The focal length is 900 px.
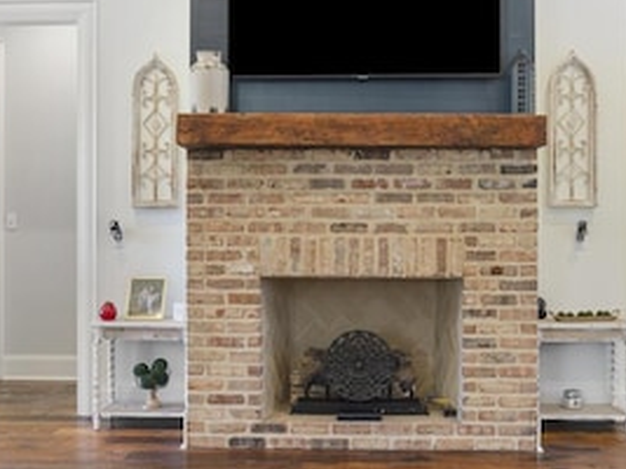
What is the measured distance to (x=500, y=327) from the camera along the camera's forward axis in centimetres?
422

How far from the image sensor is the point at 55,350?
6.36m

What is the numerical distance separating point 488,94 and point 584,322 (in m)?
1.28

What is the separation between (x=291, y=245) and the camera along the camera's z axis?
4303 mm

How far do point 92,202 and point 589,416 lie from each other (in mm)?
2885

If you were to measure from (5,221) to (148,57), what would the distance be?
81.8 inches

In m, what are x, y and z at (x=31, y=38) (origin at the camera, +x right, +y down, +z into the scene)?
(-1.95, -1.35, 6.41)

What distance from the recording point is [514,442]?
13.7 ft

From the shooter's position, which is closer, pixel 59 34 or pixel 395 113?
pixel 395 113

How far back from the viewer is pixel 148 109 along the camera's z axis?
494 cm

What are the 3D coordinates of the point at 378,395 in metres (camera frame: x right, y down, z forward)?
(0.33, 0.80, 4.42)

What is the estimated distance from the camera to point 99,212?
4.99m

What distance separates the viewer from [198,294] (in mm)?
4334

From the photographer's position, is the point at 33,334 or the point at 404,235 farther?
the point at 33,334

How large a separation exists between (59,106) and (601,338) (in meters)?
4.00

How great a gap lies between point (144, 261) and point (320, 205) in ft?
3.94

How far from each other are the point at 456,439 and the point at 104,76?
8.84 ft

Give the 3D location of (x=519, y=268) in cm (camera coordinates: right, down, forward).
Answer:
(98, 16, 422)

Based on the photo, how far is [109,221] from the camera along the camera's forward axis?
498 cm

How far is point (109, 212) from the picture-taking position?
16.4 ft

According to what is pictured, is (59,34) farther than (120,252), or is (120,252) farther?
(59,34)
